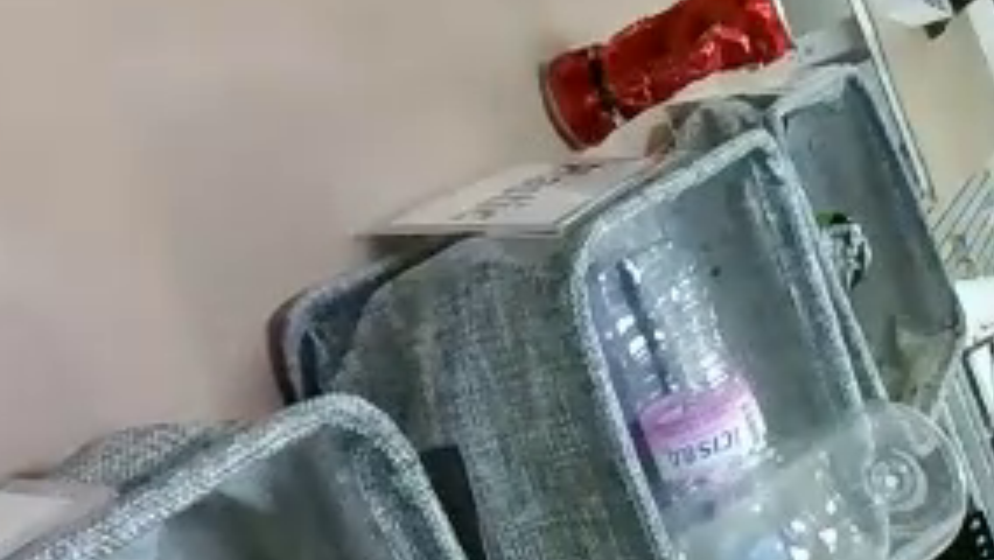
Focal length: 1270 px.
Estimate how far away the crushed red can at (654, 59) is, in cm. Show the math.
Physical span ~ 12.6 cm
Edges: (547, 109), (776, 3)
Span in pixels = sqrt((776 - 547)**2 + (109 - 3)**2) = 252 px
Distance = focal length * physical span / span in pixels = 1270 * 12.6 / 252 = 63.5 cm
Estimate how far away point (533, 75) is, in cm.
62.5
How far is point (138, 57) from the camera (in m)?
0.388
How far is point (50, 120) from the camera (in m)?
0.348
